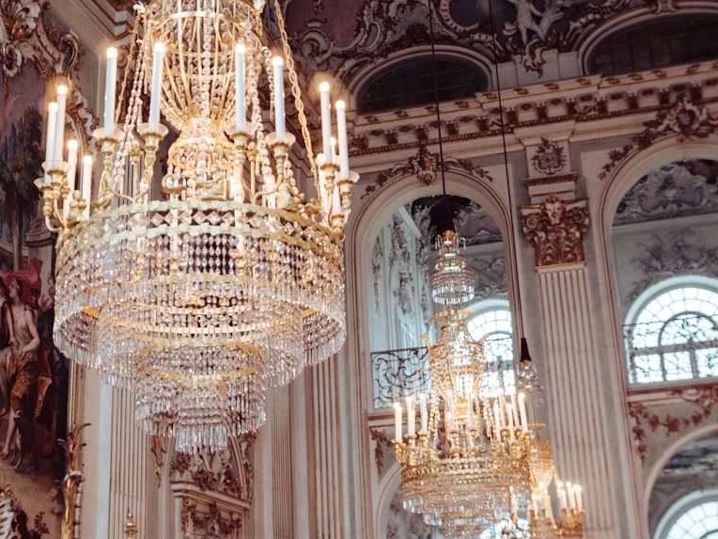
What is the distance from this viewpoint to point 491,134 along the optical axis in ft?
41.9

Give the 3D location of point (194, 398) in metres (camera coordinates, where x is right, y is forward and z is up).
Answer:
(-0.88, 5.75, -0.69)

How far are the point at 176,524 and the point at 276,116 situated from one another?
5432 mm

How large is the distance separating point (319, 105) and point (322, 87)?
8.64m

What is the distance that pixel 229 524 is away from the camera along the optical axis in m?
10.2

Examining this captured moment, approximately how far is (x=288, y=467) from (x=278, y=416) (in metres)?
0.60

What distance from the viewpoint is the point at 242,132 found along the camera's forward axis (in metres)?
4.48

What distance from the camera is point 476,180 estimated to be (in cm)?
1276

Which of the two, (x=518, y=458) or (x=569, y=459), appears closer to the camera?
(x=518, y=458)

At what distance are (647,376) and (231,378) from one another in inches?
314

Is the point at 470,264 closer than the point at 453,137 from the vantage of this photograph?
No

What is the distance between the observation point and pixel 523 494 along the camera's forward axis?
916cm

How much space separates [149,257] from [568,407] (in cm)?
765

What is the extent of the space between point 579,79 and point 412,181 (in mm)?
2308

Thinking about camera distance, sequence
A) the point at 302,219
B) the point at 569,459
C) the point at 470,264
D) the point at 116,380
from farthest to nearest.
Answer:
the point at 470,264 → the point at 569,459 → the point at 116,380 → the point at 302,219

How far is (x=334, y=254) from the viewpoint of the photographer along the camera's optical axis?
201 inches

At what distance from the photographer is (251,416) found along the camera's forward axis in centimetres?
610

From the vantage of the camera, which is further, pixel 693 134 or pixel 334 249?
pixel 693 134

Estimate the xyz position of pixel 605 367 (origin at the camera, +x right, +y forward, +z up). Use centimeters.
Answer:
(270, 1171, -107)

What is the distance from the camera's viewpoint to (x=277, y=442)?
37.6 feet

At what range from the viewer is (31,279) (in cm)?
735

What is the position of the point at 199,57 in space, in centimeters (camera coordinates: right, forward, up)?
(-80, 536, 106)

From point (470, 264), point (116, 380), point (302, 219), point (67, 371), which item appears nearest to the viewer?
point (302, 219)
